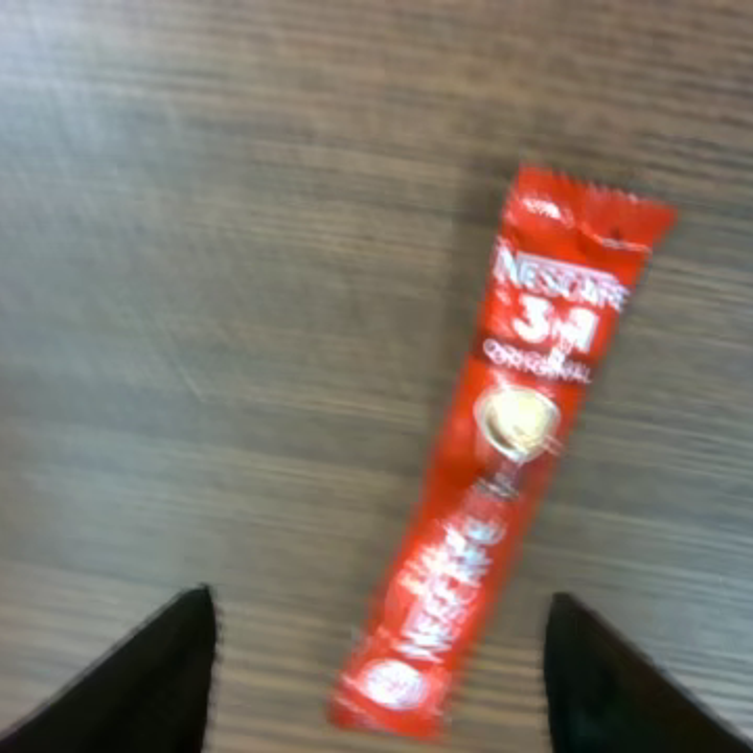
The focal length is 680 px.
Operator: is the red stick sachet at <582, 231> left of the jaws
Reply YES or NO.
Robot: NO
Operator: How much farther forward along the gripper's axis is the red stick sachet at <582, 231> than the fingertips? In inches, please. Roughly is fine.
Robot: 3
